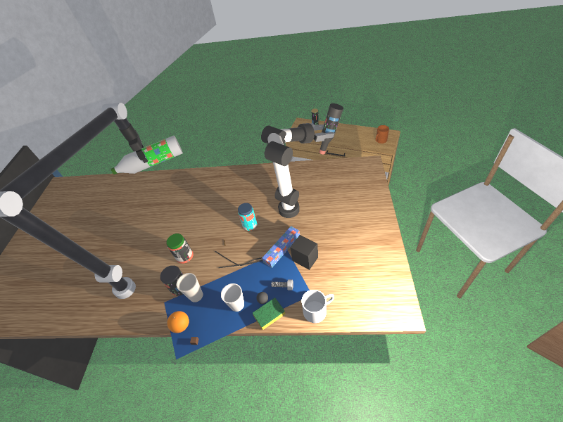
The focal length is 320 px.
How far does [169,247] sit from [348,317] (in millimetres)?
711

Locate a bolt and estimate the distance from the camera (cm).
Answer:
[283,284], 119.0 cm

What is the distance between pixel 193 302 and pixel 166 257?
261mm

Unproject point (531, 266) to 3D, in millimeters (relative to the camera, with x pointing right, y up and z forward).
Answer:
(1602, -358, 2069)

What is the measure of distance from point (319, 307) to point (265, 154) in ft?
1.91

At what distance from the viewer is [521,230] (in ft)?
5.66

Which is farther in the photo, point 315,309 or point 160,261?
point 160,261

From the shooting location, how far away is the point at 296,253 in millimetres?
1209

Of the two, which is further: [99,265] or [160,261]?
[160,261]

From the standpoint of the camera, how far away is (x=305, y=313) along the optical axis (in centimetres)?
108.0

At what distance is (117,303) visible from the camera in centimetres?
124.6

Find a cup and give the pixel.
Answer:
(233, 295)

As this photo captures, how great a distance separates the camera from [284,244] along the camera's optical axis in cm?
128.9

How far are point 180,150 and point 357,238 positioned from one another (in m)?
0.86

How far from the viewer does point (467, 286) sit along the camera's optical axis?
187.1cm

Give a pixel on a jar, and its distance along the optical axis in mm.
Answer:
(247,216), 1322 mm

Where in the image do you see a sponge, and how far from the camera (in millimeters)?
(269, 313), 1122 millimeters

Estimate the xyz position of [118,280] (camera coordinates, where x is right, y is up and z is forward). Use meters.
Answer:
(-0.595, -0.256, 1.181)

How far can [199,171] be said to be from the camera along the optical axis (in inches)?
66.33

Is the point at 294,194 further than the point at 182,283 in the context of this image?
Yes

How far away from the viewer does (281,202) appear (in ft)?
4.71
